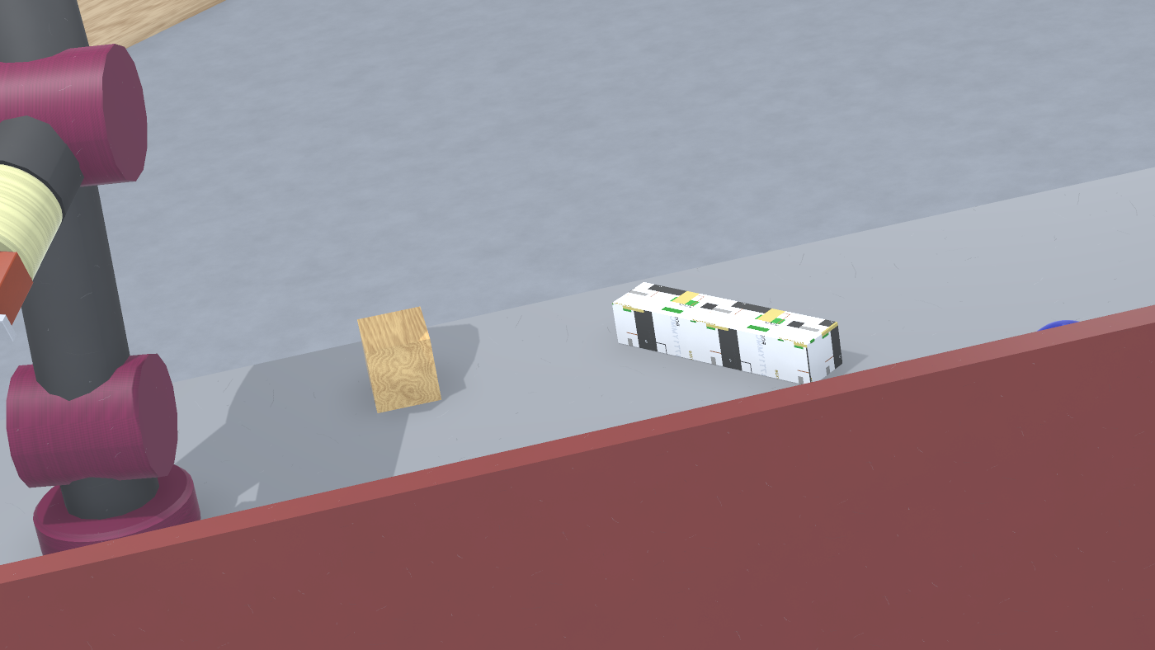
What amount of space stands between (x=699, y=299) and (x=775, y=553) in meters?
0.730

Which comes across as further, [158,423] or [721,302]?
[721,302]

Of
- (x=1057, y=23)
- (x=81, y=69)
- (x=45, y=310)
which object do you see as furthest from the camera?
(x=1057, y=23)

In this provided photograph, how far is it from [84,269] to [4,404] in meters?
2.107

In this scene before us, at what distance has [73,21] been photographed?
1.841 m

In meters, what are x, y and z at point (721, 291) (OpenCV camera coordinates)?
(0.120, -0.028, 2.304)

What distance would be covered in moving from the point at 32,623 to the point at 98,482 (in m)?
0.595

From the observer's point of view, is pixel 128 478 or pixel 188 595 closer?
pixel 188 595

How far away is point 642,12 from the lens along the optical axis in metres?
5.152

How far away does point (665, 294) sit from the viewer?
2.227 metres

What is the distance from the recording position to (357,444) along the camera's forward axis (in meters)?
2.150

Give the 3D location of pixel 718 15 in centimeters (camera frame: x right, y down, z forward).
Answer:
(26.0, -57.0, 507.6)

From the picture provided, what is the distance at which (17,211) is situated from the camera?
1.751 m

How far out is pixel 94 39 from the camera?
17.539 feet

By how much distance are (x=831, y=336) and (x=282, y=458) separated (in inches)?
17.17

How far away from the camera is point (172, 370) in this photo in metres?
4.030

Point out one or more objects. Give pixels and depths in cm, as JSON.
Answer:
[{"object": "box", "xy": [728, 333], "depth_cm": 215.7}]

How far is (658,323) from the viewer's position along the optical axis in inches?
86.73
